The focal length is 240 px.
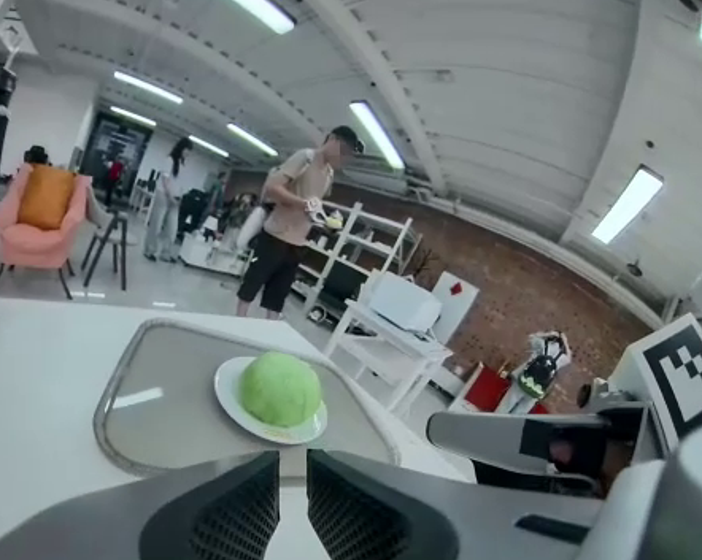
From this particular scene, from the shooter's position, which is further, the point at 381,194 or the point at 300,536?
the point at 381,194

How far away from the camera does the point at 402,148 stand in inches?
134.47

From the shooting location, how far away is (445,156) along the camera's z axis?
323.3cm

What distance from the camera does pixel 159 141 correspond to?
462.8 cm

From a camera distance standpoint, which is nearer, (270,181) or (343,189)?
(270,181)

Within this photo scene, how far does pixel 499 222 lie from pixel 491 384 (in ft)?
7.139

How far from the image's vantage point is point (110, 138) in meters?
3.794

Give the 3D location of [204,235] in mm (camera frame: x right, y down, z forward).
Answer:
(-2054, -721, 3064)

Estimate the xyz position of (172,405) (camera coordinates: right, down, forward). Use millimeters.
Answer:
(-174, 121, 172)

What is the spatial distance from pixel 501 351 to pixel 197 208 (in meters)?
5.578

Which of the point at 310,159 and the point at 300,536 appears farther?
the point at 310,159

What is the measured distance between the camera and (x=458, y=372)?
3.365 metres

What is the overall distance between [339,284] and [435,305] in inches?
87.42

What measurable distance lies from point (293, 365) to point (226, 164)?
660.9 centimetres

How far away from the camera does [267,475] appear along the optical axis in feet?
0.228

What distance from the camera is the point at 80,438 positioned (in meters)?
0.083

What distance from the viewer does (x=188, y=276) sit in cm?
259.6

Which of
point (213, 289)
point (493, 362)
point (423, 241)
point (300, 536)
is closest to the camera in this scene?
point (300, 536)

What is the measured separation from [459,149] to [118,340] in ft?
11.957

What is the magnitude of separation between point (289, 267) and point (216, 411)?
1.729m

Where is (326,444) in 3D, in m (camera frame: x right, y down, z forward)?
(-0.022, 0.196, 0.244)

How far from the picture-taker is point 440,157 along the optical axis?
333.4 cm

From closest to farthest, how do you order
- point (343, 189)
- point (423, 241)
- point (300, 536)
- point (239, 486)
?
point (239, 486)
point (300, 536)
point (423, 241)
point (343, 189)
